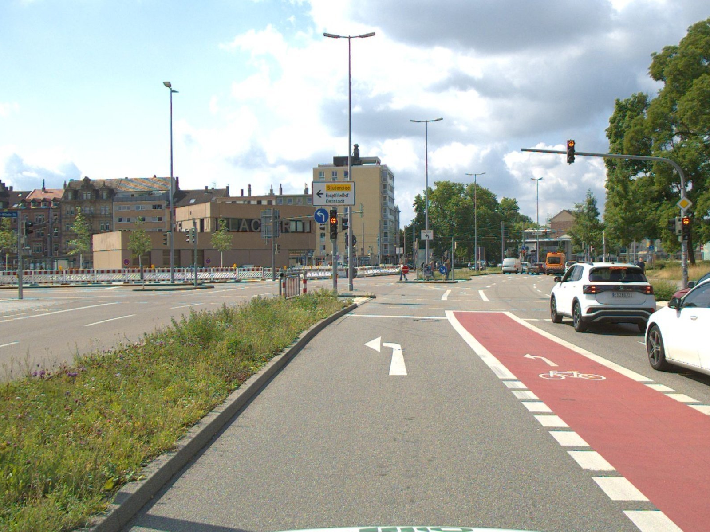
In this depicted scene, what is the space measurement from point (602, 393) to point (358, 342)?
5.86 m

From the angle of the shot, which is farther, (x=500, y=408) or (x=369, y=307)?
(x=369, y=307)

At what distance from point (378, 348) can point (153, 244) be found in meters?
61.6

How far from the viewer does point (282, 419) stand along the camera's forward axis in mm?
7100

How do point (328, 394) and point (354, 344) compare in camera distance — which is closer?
point (328, 394)

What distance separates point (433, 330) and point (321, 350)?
468 cm

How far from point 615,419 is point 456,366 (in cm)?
366

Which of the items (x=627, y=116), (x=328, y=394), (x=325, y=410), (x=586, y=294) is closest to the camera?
(x=325, y=410)

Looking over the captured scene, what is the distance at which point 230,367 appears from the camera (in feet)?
29.8

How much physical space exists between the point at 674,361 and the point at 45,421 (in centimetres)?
839

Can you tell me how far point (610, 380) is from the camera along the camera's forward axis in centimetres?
945

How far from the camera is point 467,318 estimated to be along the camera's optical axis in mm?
19655

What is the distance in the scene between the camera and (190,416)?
20.6 ft

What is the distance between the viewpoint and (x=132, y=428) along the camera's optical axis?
530 centimetres

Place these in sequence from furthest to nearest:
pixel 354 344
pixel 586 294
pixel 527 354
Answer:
pixel 586 294
pixel 354 344
pixel 527 354

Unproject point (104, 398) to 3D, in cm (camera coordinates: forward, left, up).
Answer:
(642, 222, -111)

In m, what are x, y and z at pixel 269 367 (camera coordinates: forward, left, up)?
(9.59, 1.14, -1.29)

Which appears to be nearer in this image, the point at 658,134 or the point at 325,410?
the point at 325,410

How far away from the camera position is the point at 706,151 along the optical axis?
55.3 metres

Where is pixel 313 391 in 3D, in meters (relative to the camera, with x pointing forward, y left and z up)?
(8.55, 0.50, -1.43)

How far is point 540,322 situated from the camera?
18642 millimetres

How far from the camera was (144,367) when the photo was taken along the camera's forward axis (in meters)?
8.25

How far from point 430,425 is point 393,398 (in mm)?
1455
